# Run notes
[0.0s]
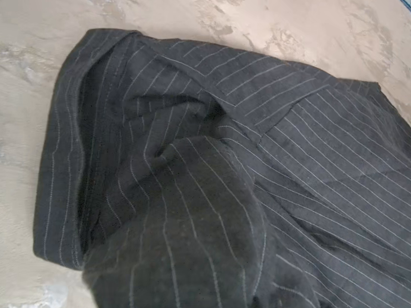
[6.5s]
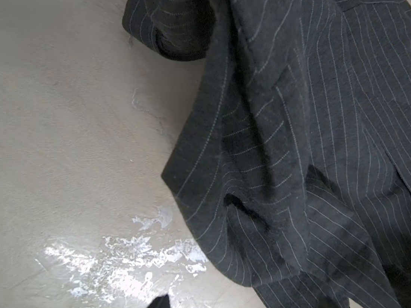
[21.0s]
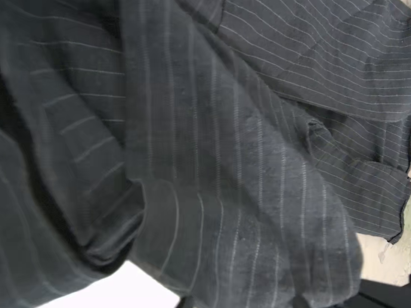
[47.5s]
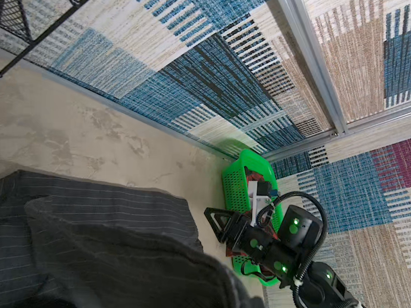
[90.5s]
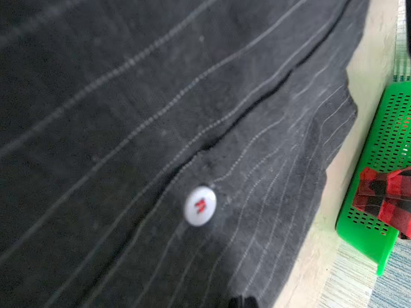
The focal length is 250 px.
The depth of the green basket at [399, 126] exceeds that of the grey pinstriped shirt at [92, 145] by 354 mm.
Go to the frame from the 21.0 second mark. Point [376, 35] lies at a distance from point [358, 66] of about 56 mm.
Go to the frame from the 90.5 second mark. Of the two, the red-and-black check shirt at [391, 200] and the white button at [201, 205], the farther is the red-and-black check shirt.
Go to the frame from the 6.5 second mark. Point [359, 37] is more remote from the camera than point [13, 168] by 46 mm.
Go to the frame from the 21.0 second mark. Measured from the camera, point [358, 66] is 334 mm away.
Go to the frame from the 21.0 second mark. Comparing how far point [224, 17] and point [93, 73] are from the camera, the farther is point [224, 17].
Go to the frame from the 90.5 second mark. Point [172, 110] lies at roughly 63 mm from the camera.
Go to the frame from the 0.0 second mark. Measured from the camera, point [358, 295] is 225 mm away.
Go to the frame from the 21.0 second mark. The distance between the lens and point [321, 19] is 283 mm.
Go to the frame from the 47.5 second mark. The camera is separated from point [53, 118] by 439 mm.
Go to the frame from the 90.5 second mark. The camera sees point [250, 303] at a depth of 85 mm.
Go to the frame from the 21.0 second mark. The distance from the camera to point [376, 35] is 339 mm.
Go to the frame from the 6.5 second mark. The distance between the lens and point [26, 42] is 220 mm.
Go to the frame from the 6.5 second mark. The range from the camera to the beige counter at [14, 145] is 218 mm.
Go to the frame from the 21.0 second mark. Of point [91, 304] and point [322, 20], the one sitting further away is point [322, 20].
